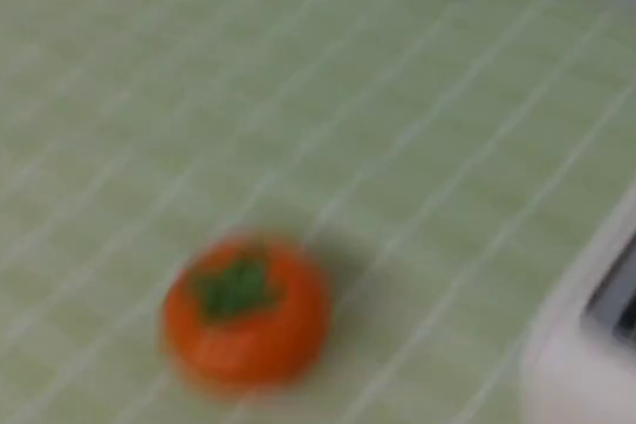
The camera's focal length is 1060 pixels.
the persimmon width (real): 8cm.
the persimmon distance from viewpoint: 52cm.
